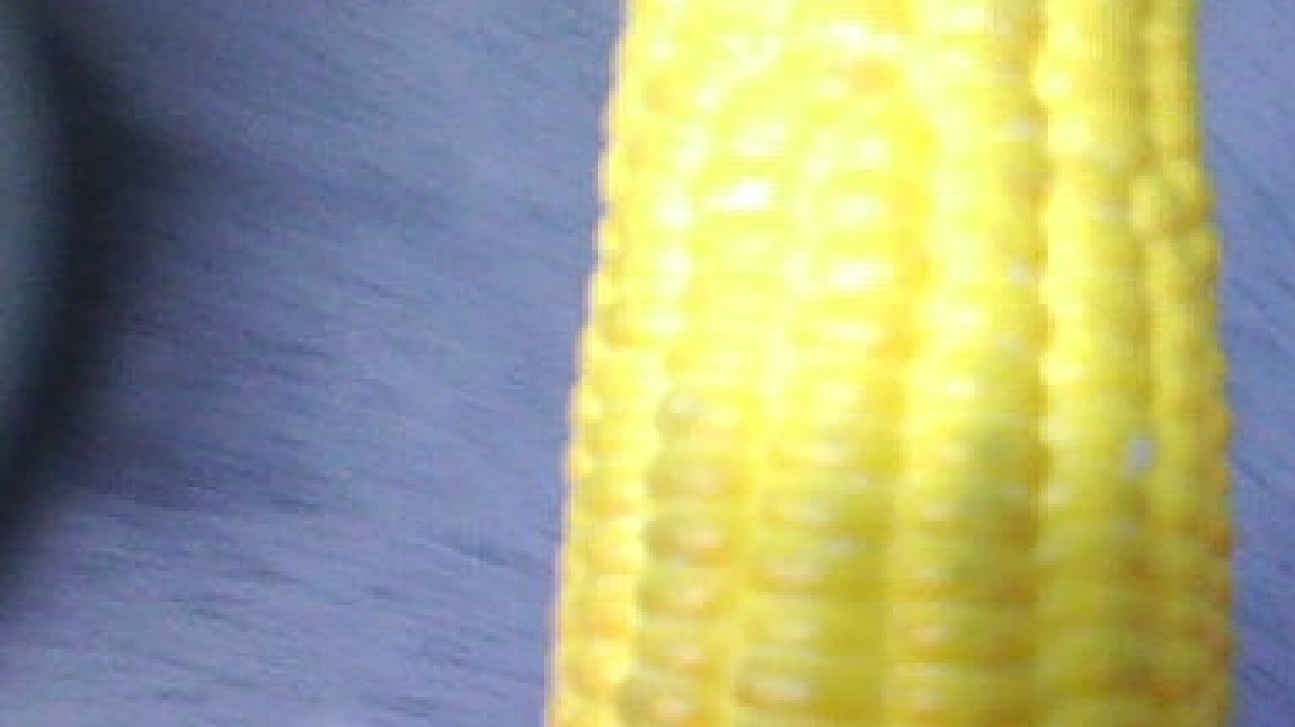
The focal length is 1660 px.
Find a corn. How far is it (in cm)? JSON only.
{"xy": [894, 617], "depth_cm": 9.7}
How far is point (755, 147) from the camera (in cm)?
10.3
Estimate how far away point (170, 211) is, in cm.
35.9
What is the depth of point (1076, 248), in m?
0.102
